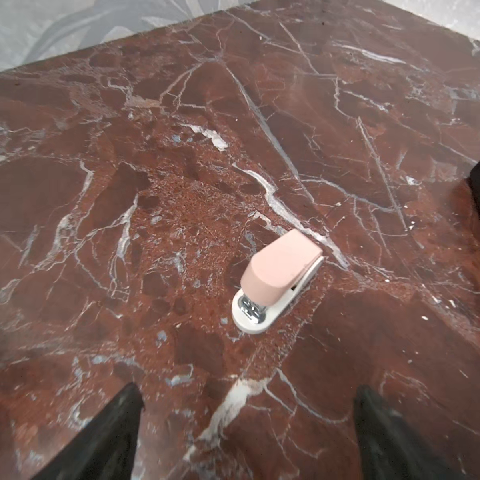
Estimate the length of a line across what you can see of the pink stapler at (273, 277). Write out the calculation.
Physical size ≈ 6.5 cm
Endpoints: (235, 323), (307, 237)
Size in pixels = √((307 - 235)² + (323 - 237)²) = 112 px
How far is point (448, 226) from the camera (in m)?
0.222
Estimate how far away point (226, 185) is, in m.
0.229
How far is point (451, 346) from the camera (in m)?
0.170
